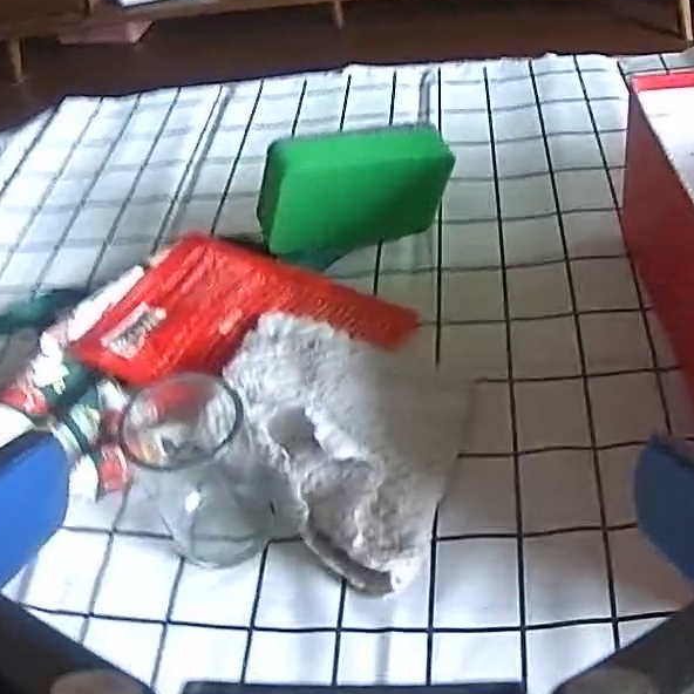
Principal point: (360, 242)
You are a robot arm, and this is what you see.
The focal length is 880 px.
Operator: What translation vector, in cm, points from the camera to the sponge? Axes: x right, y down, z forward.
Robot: (-1.0, -2.5, 50.2)
